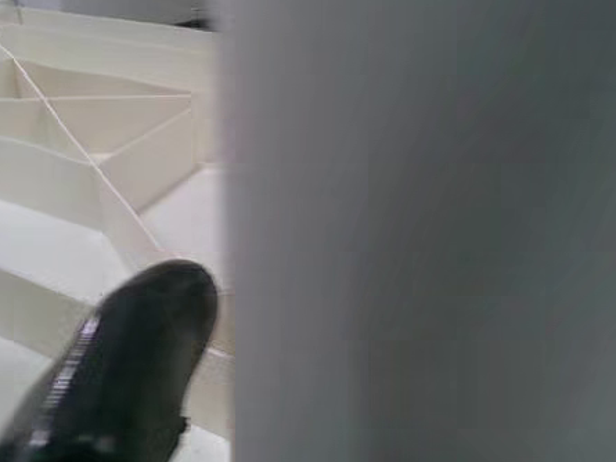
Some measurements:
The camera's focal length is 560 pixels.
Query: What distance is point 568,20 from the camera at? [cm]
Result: It's roughly 4.4cm from the lens.
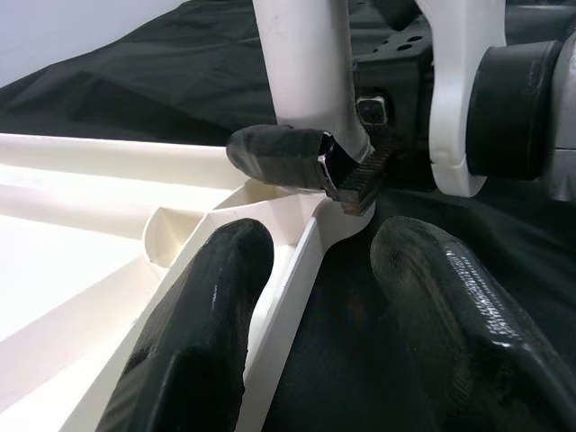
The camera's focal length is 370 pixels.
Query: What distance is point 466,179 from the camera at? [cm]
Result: It's roughly 10.8cm from the lens.
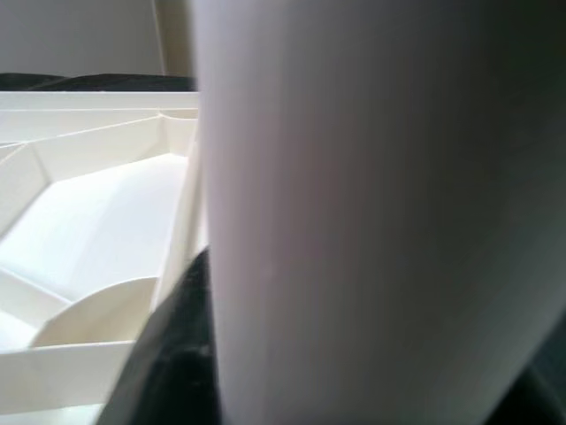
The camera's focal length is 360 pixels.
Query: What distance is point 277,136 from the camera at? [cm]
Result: It's roughly 5.3cm from the lens.
